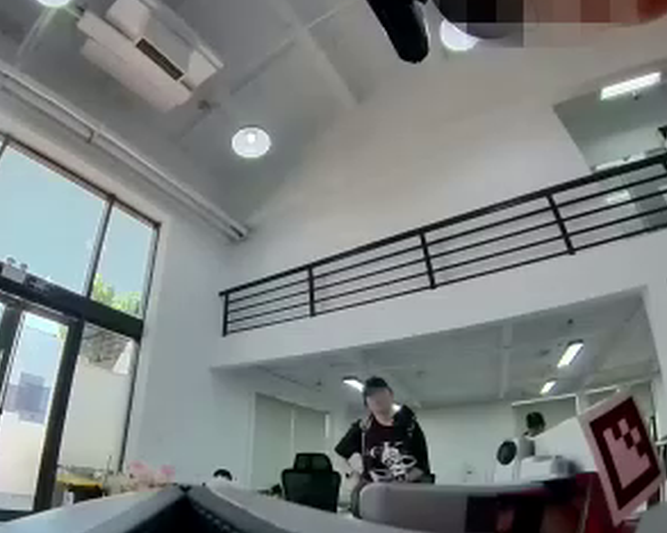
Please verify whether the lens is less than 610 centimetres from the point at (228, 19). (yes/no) yes
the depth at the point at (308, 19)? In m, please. about 4.365 metres
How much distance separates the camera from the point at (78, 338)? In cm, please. about 312.5 centimetres
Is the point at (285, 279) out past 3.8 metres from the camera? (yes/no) yes
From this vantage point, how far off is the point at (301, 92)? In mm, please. about 5178 millimetres
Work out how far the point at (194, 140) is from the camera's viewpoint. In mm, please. about 5341 millimetres
